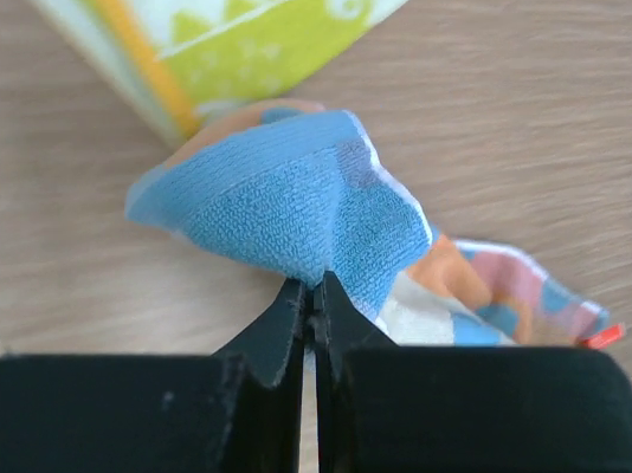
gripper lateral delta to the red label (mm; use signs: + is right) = 274
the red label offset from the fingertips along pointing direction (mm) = 113
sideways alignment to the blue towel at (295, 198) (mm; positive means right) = -6
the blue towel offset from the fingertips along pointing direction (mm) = 25
